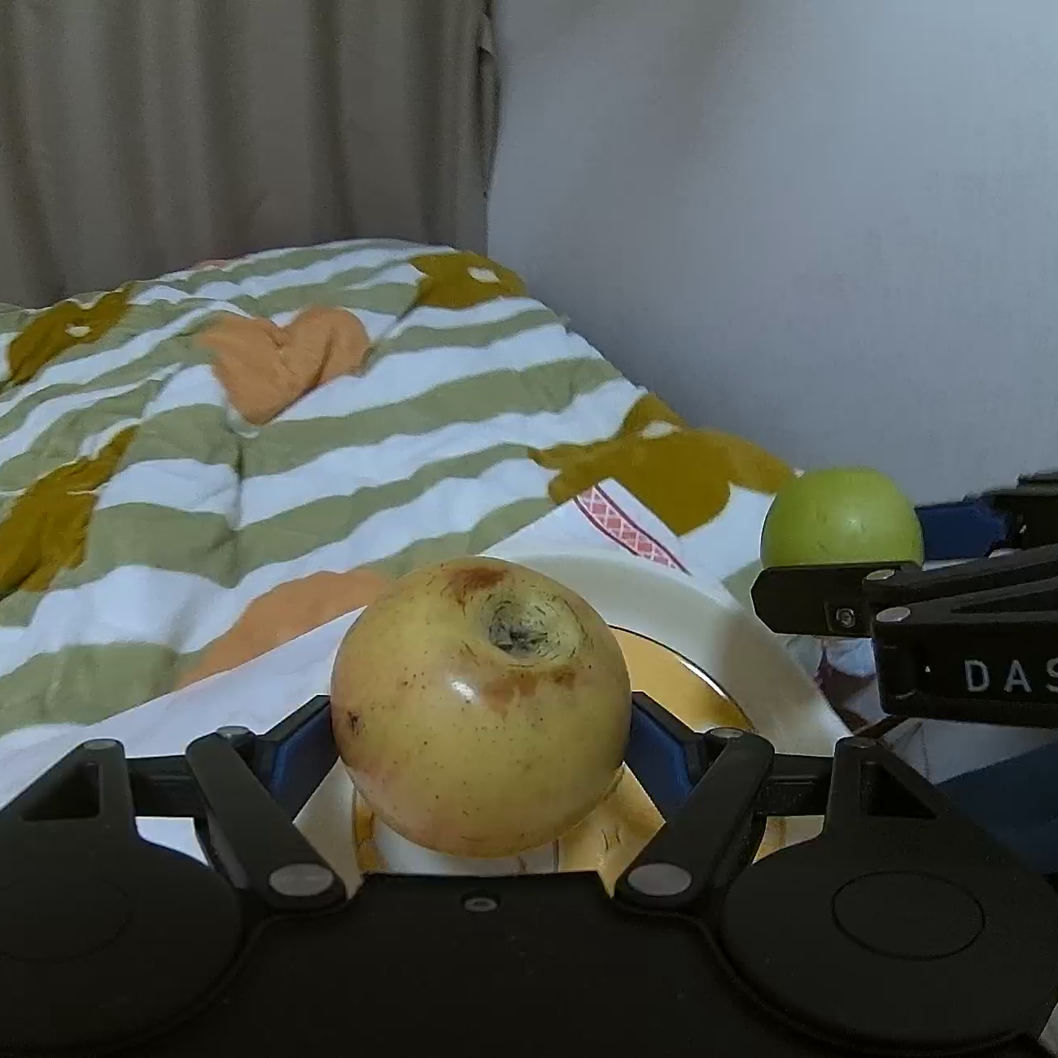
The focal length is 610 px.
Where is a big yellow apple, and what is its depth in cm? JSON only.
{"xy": [477, 688], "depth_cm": 11.0}
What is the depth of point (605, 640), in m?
0.129
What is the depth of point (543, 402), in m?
0.681
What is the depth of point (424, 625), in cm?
11.8
